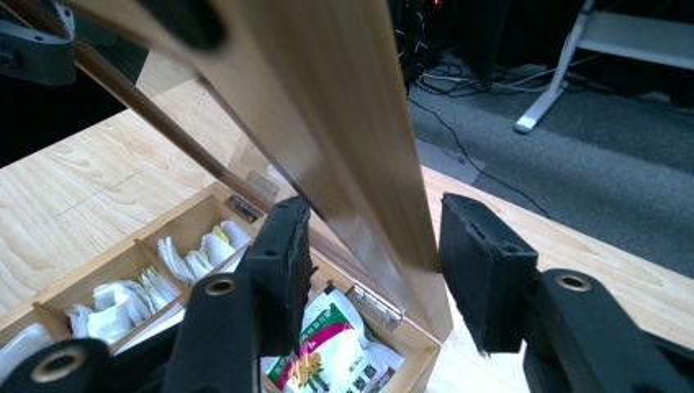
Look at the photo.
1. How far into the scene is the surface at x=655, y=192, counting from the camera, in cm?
About 127.6 centimeters
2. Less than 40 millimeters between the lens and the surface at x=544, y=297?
Nope
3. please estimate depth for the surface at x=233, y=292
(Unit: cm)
About 6.5 centimeters
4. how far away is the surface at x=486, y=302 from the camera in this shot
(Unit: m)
About 0.074 meters
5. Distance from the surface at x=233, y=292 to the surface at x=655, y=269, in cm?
About 39.8 centimeters
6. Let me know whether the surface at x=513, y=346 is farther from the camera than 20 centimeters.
Nope
